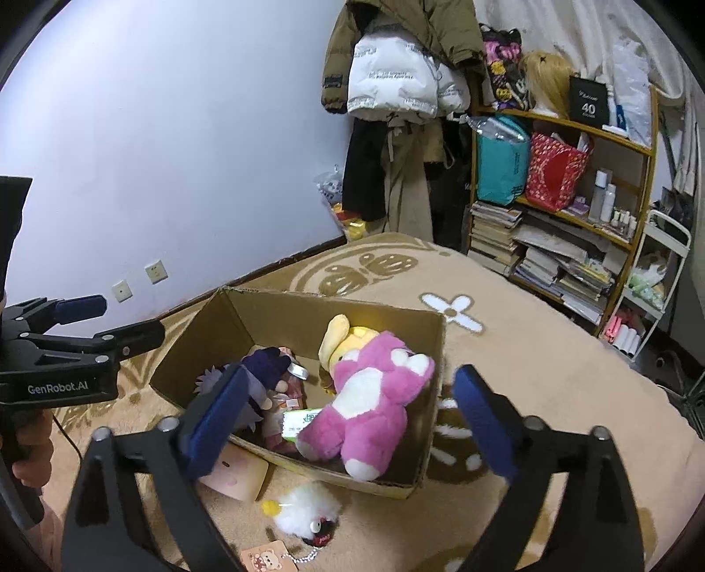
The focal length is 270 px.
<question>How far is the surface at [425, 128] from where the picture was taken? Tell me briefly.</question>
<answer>Approximately 923 mm.</answer>
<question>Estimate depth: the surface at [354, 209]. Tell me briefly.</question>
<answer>The depth is 1145 mm.</answer>
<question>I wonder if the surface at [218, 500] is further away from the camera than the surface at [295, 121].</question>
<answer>no</answer>
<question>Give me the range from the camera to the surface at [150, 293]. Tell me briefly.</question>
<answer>It's roughly 1019 mm from the lens.</answer>
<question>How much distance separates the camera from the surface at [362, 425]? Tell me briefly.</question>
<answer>Roughly 150 mm.</answer>
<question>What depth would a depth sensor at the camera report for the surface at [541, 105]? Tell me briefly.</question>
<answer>Its depth is about 601 mm.</answer>
